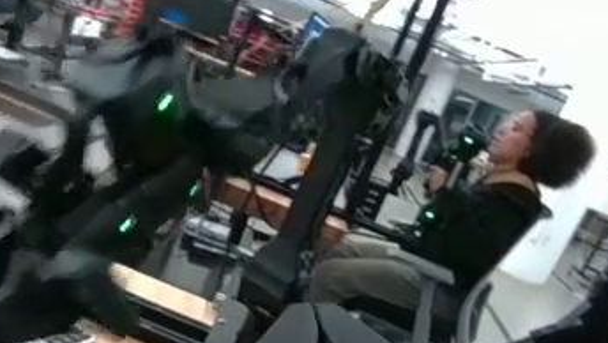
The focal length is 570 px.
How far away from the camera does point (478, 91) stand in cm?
496.2

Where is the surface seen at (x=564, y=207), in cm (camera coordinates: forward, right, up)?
(487.2, 216.1, -31.3)

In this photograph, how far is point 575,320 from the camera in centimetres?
66.5

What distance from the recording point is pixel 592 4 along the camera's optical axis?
15.355ft

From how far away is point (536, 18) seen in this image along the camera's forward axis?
15.734 ft

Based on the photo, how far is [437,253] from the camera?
6.406ft

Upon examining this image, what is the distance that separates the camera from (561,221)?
489.1cm

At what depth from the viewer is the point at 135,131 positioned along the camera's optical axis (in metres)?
0.35

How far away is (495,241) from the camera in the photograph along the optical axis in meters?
1.88

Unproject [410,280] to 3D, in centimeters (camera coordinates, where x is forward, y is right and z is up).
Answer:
(185.3, 34.4, -35.5)

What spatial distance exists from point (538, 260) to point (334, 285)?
3.65 m

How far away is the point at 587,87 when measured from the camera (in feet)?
15.62

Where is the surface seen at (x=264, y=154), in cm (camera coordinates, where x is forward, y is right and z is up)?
(39.4, -2.8, 1.1)
